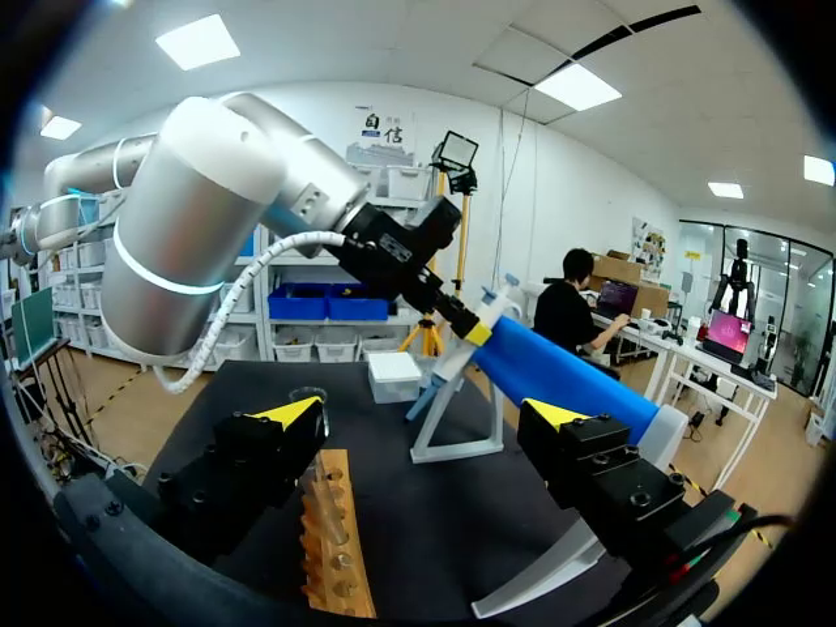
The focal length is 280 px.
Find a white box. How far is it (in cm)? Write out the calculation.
Pixel: (393, 371)
Opposite edges: (369, 378), (419, 378)
Span in pixels = 419 − 369 = 50 px
True span ≈ 10.8 cm
Distance = focal length × true span / span in pixels = 280 × 10.8 / 50 = 60.5 cm
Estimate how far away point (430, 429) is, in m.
0.392
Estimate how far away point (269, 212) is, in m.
0.198
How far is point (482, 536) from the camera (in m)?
0.258
